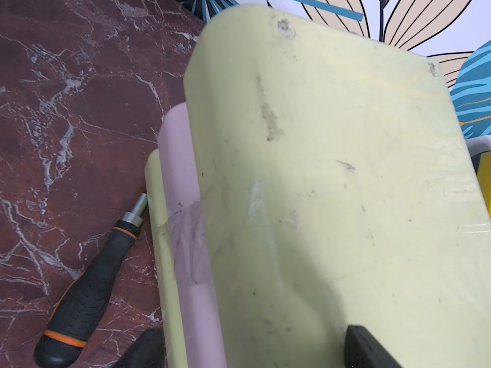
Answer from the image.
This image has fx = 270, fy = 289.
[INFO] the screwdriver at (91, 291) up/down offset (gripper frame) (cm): down 8.9
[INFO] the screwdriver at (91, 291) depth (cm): 22.7
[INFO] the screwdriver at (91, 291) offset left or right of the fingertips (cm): left 13.8
